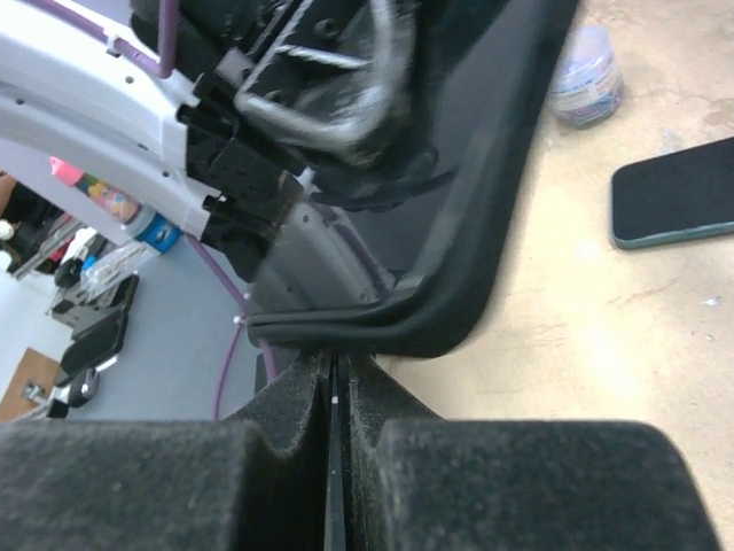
The horizontal offset in the image from the tool tip to the phone located at (729,186) is 239 mm to the right.
In the pointing direction, the distance still to close between the jaws and the phone located at (729,186) is 151 mm.
